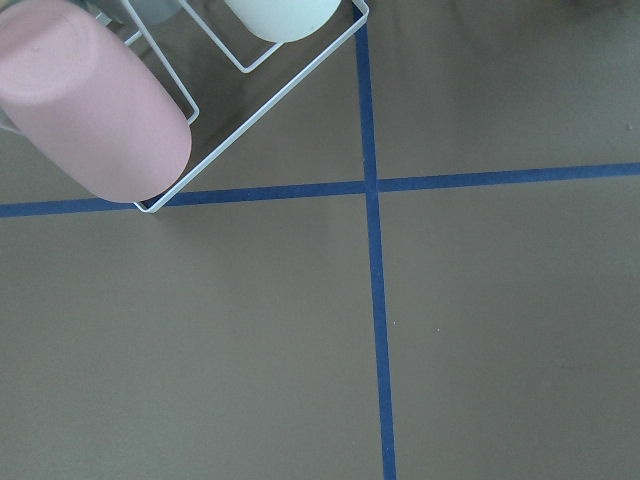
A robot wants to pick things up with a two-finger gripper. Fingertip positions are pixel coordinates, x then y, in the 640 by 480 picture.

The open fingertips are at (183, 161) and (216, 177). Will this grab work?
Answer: Yes

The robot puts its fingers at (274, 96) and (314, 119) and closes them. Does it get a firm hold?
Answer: No

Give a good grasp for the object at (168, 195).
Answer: [[221, 119], [261, 142]]

